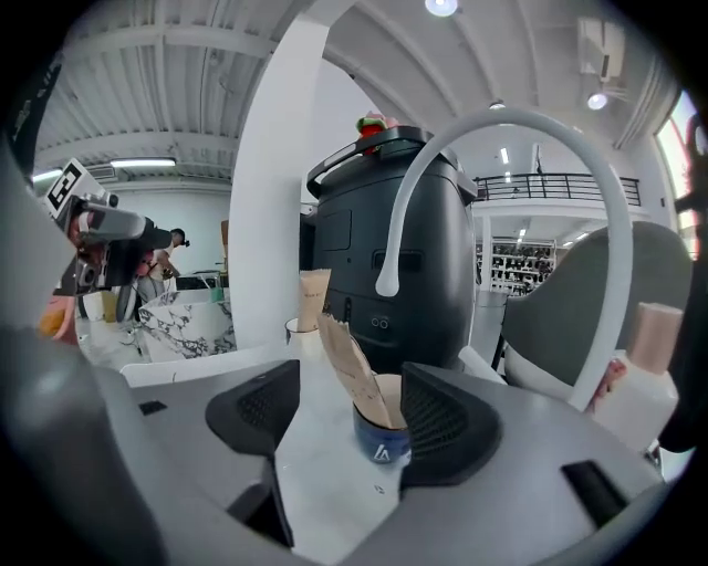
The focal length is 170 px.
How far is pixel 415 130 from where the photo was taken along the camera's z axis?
29.5 centimetres

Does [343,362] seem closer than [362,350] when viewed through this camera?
Yes

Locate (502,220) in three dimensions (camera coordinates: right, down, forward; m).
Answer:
(4.524, -1.777, 3.878)

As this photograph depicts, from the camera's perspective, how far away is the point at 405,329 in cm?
39.0

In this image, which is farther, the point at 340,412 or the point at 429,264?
the point at 429,264

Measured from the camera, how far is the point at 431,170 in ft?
1.111

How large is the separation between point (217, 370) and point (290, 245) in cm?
44.4

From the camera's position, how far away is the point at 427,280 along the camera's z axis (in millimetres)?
355

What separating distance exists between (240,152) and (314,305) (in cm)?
56.4

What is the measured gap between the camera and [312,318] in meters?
0.288

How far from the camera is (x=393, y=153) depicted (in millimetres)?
376

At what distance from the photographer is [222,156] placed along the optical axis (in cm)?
223.0

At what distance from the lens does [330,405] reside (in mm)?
234

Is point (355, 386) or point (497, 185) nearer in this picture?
point (355, 386)

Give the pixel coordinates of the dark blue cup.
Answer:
(383, 442)

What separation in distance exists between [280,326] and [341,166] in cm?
60.6

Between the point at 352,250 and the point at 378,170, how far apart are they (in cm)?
23.5

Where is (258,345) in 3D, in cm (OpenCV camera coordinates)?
(-33.4, 23.5, 52.5)
